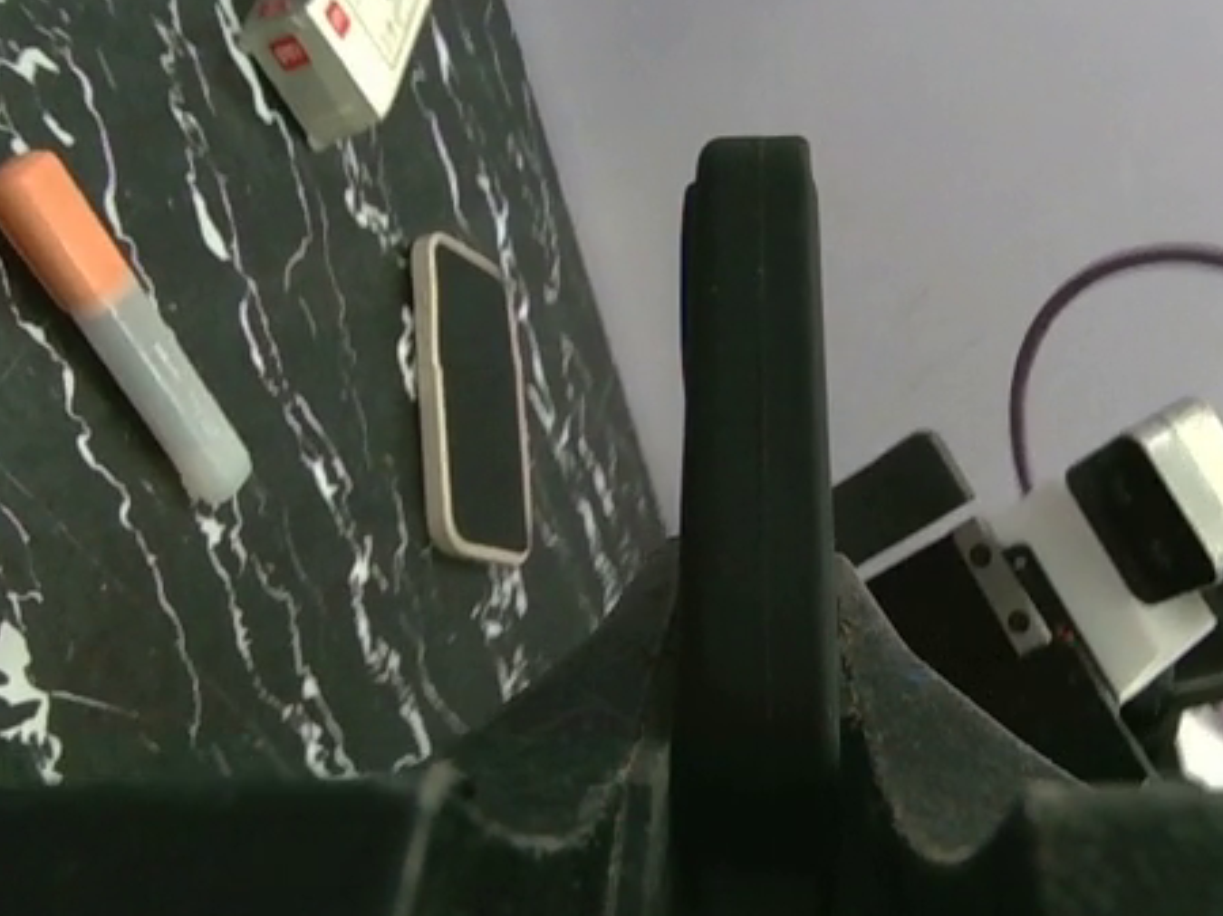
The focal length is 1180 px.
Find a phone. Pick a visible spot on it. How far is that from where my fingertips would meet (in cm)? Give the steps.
Where the fingertips would meet: at (756, 559), depth ~ 14.9 cm
Phone: at (463, 327), depth ~ 55.5 cm
Forward = object depth - fingertip depth = 55.5 - 14.9 = 40.6 cm
Right of the fingertips ~ -14.5 cm
Down from the fingertips ~ -6.1 cm
Distance = sqrt(forward**2 + right**2 + down**2) = sqrt(40.6**2 + (-14.5)**2 + (-6.1)**2) = 43.5 cm
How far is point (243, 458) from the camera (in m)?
0.387
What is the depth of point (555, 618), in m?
0.613
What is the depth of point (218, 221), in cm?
41.9
